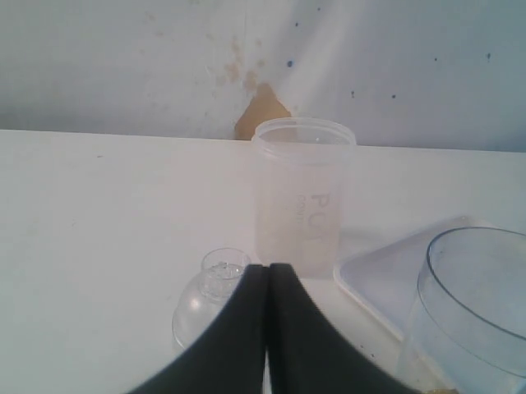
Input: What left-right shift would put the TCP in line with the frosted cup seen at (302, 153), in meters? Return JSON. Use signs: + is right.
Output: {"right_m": 0.033}
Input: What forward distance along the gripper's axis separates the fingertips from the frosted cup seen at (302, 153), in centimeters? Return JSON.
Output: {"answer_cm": 23.3}
